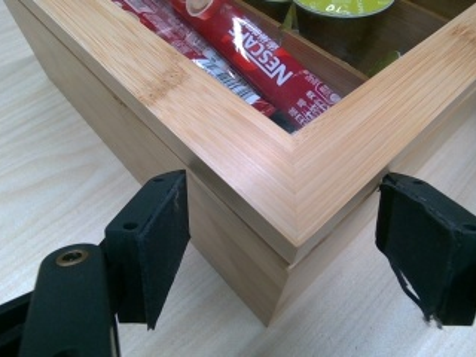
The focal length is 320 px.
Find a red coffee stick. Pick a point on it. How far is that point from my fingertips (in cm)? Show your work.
Where the fingertips would meet: pixel (284, 200), depth ≈ 11.4 cm
Red coffee stick: pixel (290, 87), depth ≈ 14.2 cm
Forward = object depth - fingertip depth = 14.2 - 11.4 = 2.8 cm
Right of the fingertips ≈ 0.5 cm
Down from the fingertips ≈ -4.8 cm
Total distance = √(forward² + right² + down²) = √(2.8² + 0.5² + (-4.8)²) = 5.6 cm
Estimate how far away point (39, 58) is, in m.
0.213
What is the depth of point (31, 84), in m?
0.228
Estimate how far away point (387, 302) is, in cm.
15.0
